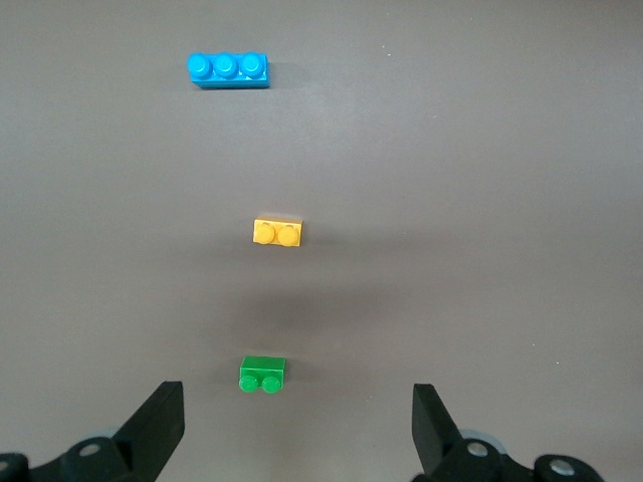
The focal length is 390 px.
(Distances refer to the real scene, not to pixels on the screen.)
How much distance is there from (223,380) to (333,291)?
222 millimetres

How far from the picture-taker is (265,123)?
52.7cm

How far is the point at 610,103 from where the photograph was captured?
534 mm

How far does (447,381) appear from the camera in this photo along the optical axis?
614mm

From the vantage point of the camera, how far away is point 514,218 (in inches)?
22.19

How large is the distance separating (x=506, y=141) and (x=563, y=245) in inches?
7.08

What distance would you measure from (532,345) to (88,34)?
770 millimetres

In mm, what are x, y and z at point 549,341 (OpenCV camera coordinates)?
(352, 152, 606)

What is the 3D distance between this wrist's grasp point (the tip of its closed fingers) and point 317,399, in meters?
0.486

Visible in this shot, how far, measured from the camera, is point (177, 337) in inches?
23.09

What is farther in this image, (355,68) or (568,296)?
(568,296)

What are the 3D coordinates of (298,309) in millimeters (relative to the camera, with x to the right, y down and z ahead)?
(-38, 96, 583)

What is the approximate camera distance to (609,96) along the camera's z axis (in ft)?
1.745

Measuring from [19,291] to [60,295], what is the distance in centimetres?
5.9

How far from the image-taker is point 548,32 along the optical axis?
512mm

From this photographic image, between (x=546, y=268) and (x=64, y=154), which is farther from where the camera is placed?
(x=546, y=268)

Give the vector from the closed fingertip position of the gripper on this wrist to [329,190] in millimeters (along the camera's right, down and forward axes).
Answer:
(17, -140, 384)

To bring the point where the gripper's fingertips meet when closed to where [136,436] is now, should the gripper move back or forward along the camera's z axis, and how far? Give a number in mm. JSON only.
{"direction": "back", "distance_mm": 49}

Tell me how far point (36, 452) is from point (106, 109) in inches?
21.65

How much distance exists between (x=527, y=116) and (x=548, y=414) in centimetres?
47.3

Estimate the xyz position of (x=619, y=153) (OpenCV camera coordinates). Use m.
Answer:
(0.419, -0.131, 0.548)

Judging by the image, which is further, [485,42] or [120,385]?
[120,385]

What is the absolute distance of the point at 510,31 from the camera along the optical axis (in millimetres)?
510

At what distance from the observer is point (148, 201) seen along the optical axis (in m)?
0.543

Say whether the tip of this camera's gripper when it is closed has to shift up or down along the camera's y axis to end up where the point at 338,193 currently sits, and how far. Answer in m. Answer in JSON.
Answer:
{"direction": "up", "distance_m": 0.136}
